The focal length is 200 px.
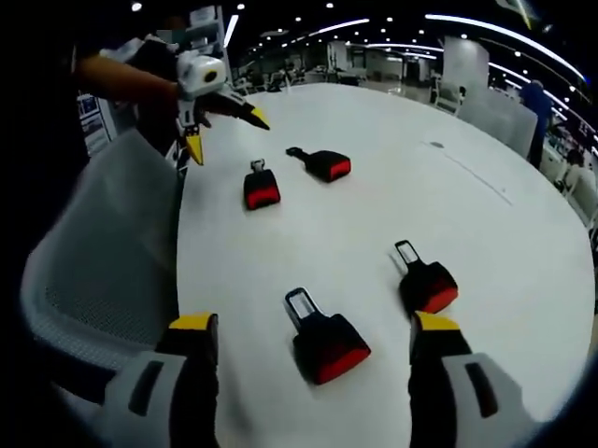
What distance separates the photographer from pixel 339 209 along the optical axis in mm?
258

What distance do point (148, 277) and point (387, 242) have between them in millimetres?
296

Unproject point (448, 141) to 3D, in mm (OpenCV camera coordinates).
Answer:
(421, -258, 426)

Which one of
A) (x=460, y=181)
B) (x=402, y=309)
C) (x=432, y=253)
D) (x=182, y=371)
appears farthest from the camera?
(x=460, y=181)

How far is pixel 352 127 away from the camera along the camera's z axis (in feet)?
1.581

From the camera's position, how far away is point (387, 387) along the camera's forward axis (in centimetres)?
11.1

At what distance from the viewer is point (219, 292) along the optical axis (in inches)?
7.42

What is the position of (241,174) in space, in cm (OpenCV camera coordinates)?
(-12.2, -10.4, 35.0)

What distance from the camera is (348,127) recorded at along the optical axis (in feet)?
1.577

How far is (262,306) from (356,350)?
0.098 m

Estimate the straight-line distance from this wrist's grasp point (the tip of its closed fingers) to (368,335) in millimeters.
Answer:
63

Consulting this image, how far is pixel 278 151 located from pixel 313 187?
16.1 cm

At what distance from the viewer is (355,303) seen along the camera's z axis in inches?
6.68

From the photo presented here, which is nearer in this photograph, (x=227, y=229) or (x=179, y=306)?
(x=179, y=306)

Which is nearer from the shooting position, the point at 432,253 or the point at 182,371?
the point at 182,371

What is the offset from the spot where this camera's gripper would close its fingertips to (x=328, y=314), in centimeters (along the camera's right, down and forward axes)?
(1.6, 1.5, 4.0)

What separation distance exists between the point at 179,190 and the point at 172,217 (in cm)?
9.0

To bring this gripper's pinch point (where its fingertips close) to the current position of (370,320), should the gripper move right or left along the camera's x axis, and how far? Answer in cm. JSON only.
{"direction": "right", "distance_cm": 5.4}

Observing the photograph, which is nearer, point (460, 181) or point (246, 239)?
point (246, 239)

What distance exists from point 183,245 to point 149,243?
0.057 m

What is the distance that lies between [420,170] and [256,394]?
1.342 feet

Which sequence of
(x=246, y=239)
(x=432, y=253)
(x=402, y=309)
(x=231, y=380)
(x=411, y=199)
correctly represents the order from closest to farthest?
(x=231, y=380)
(x=402, y=309)
(x=432, y=253)
(x=246, y=239)
(x=411, y=199)

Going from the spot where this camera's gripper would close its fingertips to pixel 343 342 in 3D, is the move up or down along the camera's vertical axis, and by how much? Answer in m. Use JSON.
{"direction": "down", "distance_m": 0.020}

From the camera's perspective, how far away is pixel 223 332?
0.158 m

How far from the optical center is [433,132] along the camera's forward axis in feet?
1.553

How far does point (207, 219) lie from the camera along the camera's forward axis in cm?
27.0

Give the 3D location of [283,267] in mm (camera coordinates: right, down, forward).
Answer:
(-24, 41, 205)
